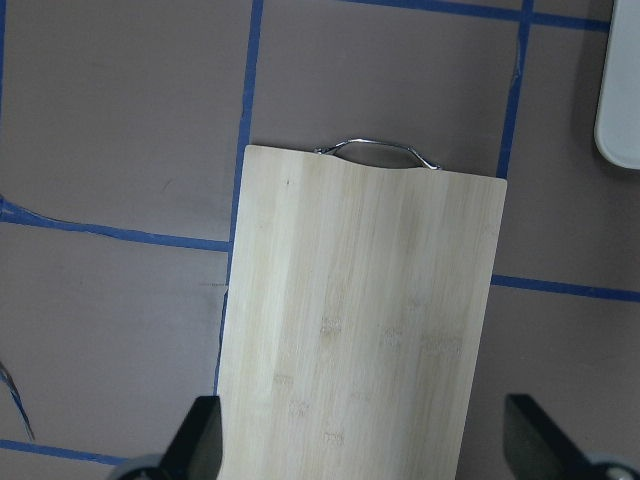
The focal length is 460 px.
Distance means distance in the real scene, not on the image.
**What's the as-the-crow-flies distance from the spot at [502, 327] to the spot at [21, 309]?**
470 millimeters

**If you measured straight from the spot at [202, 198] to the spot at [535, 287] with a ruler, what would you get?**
326 millimeters

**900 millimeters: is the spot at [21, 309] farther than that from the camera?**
No

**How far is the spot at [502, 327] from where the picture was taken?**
443 millimeters

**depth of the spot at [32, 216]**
447 millimeters

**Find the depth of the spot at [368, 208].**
421 millimeters

